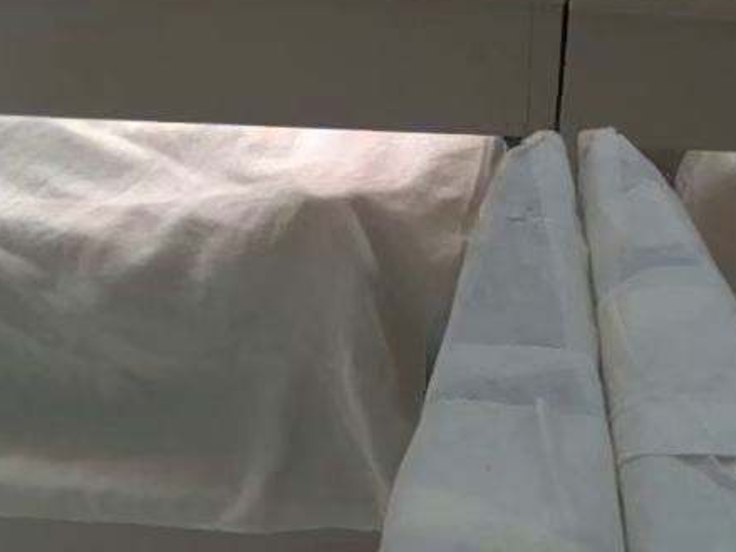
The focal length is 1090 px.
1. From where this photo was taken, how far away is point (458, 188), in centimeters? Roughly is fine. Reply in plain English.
Looks like 83 cm.
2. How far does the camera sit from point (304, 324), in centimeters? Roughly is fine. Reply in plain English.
I'd estimate 85 cm.
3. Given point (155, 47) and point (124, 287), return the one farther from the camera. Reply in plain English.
That would be point (124, 287).
